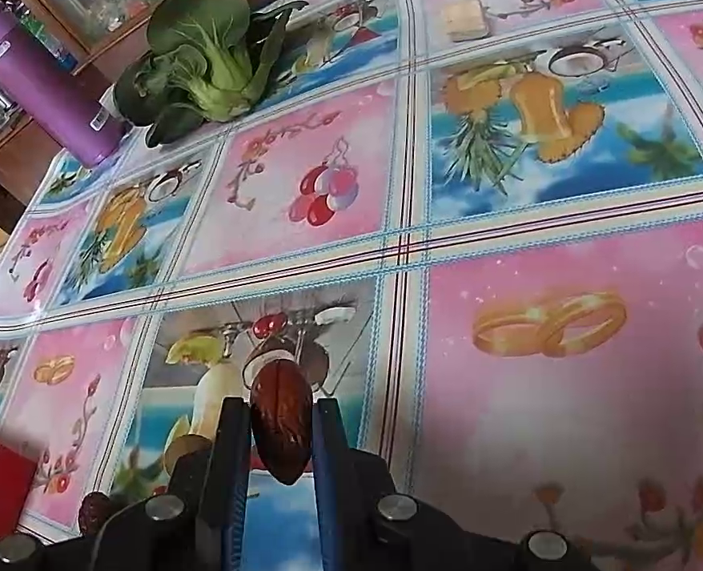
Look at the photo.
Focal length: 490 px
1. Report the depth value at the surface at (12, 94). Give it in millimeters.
About 388 mm.
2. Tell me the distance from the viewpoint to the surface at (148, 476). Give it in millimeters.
Around 194 mm.
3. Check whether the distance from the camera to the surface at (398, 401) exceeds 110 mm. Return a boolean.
True
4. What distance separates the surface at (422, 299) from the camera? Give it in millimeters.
Around 186 mm.
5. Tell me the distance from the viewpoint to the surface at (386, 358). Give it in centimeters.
The camera is 18 cm from the surface at (386, 358).
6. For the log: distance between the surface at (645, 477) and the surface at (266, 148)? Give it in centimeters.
Roughly 27 cm.
